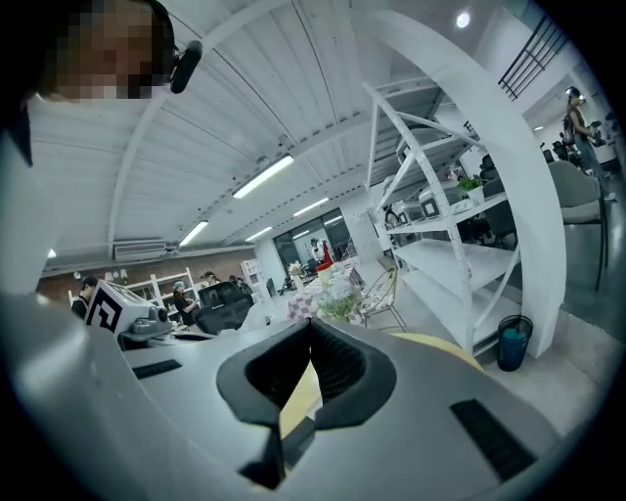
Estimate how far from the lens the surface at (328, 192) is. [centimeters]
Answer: Close to 453.2 cm.
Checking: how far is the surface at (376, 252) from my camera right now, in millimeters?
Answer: 4896 mm.
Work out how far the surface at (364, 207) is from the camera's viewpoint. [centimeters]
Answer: Looks like 489.3 cm.
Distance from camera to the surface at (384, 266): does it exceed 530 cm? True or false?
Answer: false
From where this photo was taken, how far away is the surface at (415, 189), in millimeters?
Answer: It's about 1611 mm away.
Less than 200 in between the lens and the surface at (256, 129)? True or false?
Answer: true
